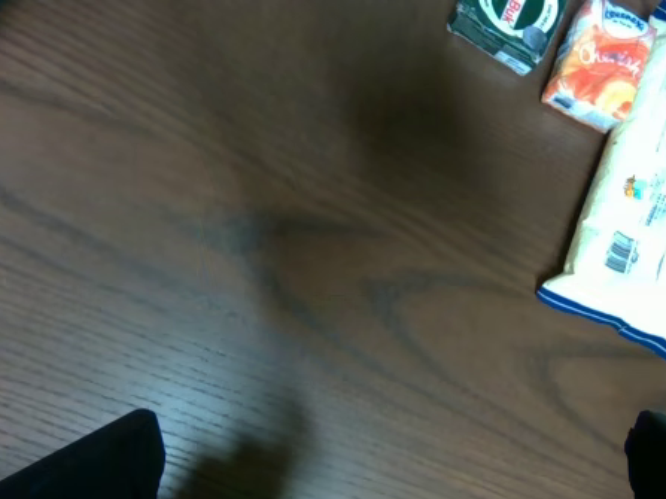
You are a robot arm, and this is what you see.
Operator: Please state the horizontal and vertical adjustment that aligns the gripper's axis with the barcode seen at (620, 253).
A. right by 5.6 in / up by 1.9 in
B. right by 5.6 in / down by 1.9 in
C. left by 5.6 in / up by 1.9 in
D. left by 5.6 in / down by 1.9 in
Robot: B. right by 5.6 in / down by 1.9 in
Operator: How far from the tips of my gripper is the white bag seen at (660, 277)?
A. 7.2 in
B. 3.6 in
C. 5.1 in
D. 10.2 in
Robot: D. 10.2 in
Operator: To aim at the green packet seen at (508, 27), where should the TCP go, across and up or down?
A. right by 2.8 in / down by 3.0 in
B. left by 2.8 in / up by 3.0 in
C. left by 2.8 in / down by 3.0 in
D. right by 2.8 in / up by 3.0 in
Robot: D. right by 2.8 in / up by 3.0 in
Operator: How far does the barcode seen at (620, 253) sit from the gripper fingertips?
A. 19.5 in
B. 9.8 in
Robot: B. 9.8 in
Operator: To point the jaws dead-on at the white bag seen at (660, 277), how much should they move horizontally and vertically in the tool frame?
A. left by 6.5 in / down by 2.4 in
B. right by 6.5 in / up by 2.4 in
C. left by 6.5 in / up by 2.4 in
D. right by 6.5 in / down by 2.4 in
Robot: D. right by 6.5 in / down by 2.4 in
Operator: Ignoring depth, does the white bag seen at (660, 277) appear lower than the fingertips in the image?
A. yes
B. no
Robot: B. no
